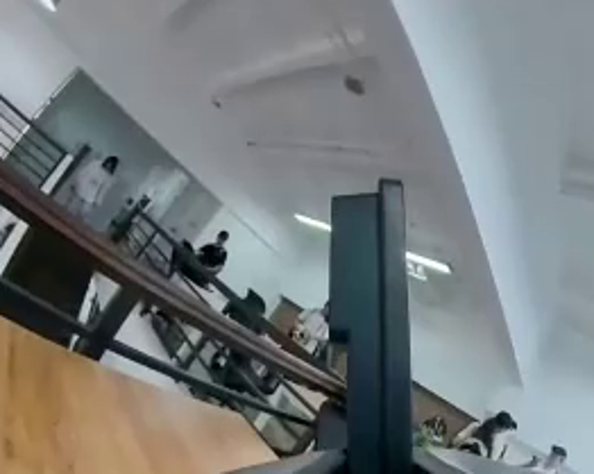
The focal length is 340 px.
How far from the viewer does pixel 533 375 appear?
3787mm

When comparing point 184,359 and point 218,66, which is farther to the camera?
point 218,66

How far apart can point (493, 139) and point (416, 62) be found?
814 millimetres

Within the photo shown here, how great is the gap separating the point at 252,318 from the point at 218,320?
1627 millimetres

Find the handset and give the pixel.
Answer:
[370, 384]

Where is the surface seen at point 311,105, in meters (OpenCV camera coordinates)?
(0.158, -1.789, 4.636)

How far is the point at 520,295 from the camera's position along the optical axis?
8.420ft

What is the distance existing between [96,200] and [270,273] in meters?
3.412

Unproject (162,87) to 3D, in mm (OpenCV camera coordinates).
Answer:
(-2434, -2654, 6022)

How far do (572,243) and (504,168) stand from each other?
196.5 centimetres

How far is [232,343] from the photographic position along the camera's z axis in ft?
3.654

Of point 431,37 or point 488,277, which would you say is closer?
point 431,37

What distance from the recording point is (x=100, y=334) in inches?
34.63

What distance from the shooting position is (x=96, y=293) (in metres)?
5.096

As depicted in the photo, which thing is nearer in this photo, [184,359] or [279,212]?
[184,359]

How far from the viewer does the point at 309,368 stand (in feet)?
4.396

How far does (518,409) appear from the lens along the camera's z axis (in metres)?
3.672

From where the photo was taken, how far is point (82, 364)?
0.712 metres
